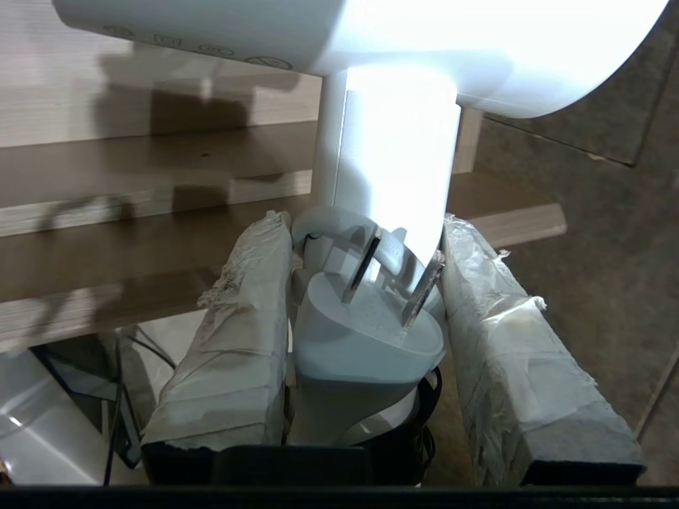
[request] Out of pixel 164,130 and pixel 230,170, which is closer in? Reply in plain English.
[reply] Pixel 230,170, it seems.
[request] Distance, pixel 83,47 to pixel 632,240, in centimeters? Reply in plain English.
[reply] Looks like 42.4 cm.
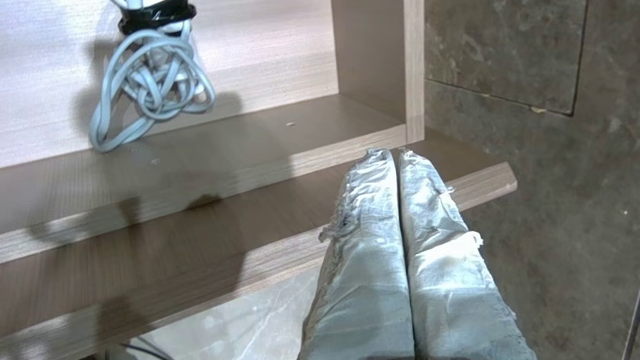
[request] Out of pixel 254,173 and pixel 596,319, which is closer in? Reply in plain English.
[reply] Pixel 254,173, it seems.
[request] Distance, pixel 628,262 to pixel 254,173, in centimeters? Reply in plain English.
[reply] Looks like 28.5 cm.
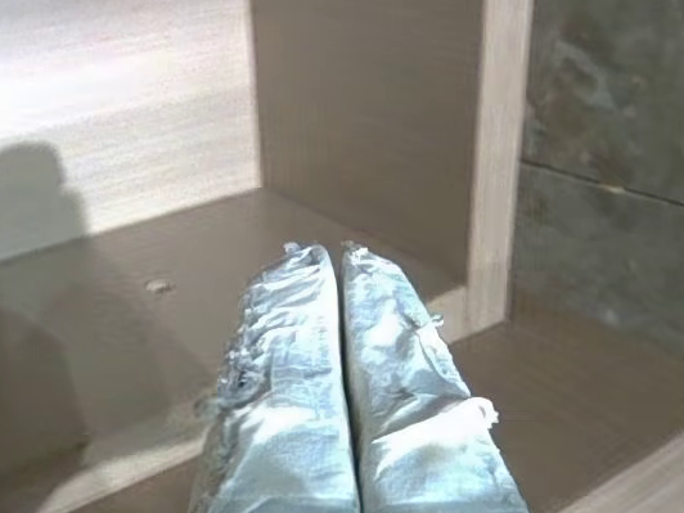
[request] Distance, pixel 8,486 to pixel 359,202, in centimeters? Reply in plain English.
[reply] Looks like 15.1 cm.
